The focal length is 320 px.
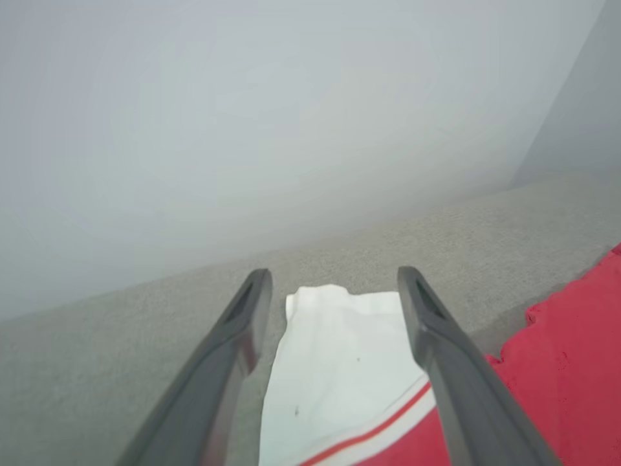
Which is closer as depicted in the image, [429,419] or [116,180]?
[429,419]

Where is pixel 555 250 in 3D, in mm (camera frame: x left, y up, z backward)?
(-274, -21, -332)

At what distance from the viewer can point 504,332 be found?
0.252 metres

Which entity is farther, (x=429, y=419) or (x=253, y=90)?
(x=253, y=90)

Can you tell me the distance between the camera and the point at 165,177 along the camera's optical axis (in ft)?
1.275

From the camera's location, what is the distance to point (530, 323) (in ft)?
0.852

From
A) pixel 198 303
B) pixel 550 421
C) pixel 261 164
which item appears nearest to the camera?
pixel 550 421

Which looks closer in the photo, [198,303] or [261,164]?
[198,303]

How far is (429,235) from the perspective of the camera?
0.352m

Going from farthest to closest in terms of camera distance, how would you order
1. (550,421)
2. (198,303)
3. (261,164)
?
(261,164) > (198,303) > (550,421)

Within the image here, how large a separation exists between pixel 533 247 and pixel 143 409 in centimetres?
39.3

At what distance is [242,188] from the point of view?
428 mm

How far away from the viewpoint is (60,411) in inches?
8.70

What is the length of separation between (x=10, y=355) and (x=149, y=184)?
20.6 cm

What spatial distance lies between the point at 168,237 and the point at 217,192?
9.5 centimetres

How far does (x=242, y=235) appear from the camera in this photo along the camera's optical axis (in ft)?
1.573

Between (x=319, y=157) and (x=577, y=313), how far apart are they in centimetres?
32.9

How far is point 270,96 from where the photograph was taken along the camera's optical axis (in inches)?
14.04

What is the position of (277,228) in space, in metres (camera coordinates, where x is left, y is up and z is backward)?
(0.050, 0.007, -0.487)

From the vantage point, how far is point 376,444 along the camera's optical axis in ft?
0.645

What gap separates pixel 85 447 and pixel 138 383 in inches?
1.73

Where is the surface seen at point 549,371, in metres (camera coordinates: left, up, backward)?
(-0.181, -0.106, -0.225)

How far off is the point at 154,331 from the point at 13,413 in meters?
0.098
